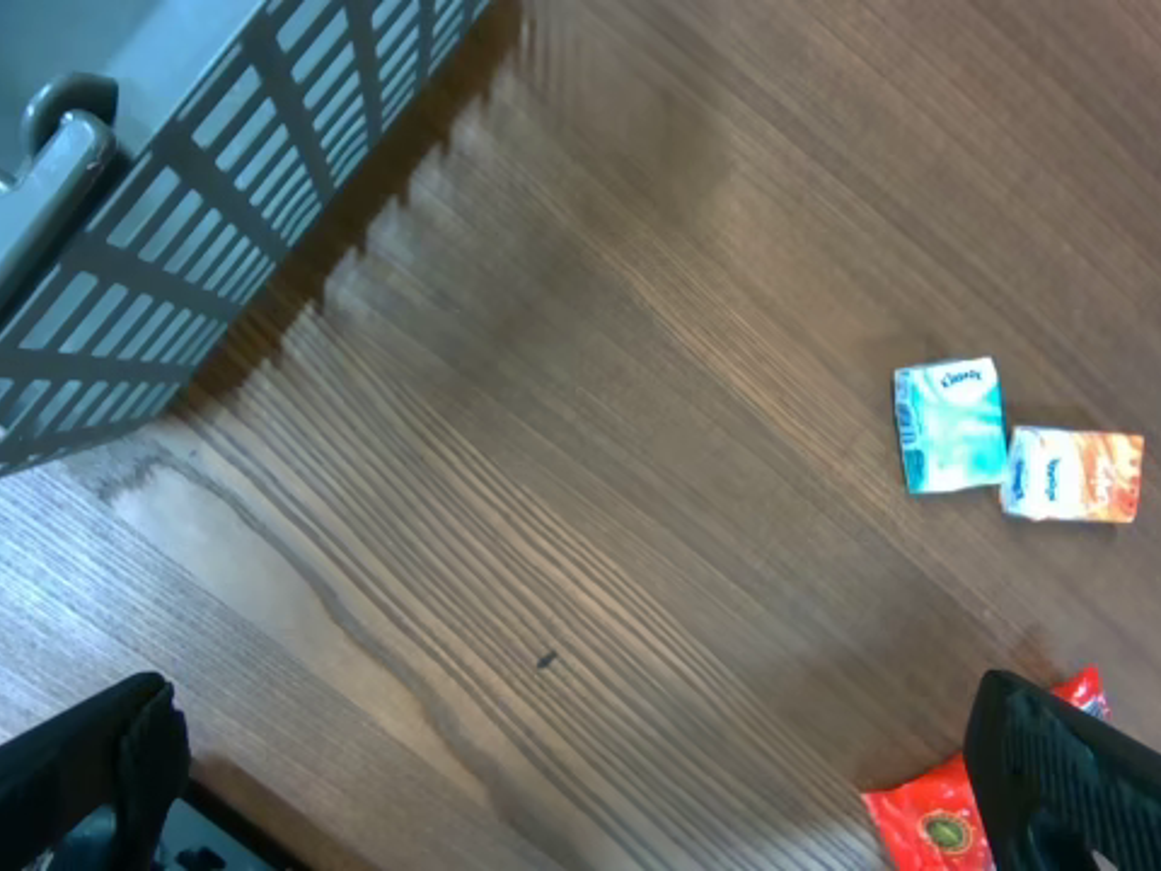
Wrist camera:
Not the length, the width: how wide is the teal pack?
5.5 cm.
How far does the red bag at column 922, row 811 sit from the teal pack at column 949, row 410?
23.6 cm.
